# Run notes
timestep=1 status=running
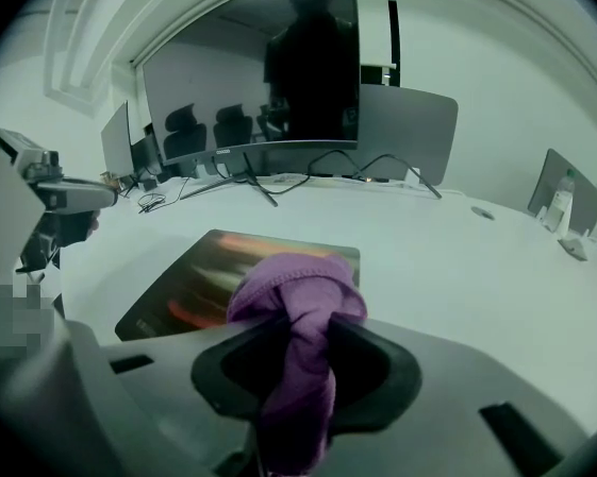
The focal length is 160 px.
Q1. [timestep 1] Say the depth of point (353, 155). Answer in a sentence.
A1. Point (353, 155) appears at a camera distance of 37.6 cm.

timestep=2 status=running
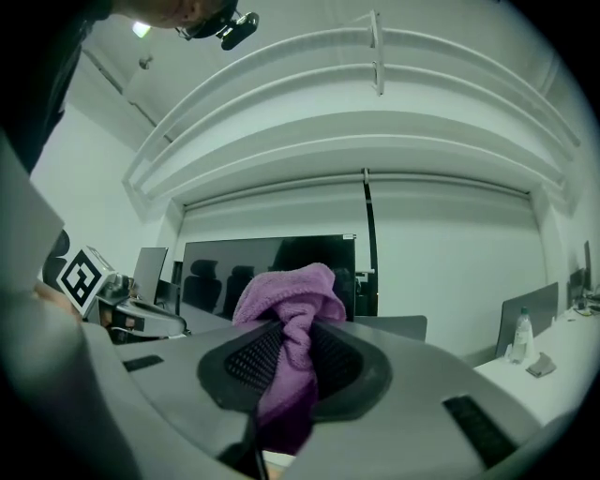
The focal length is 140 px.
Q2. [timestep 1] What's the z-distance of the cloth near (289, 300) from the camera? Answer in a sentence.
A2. Measured from the camera, the cloth near (289, 300) is 9.6 cm away.

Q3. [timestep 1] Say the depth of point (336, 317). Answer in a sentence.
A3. The distance between the lens and point (336, 317) is 9.0 cm.

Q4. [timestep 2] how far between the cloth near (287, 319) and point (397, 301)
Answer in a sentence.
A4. As the crow flies, the cloth near (287, 319) to point (397, 301) is 72.6 cm.

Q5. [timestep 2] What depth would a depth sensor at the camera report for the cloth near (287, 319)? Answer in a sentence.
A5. The cloth near (287, 319) sits 9.4 cm from the camera.

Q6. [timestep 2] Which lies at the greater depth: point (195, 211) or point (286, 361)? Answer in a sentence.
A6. Comparing point (286, 361) and point (195, 211), the more distant object is point (195, 211).

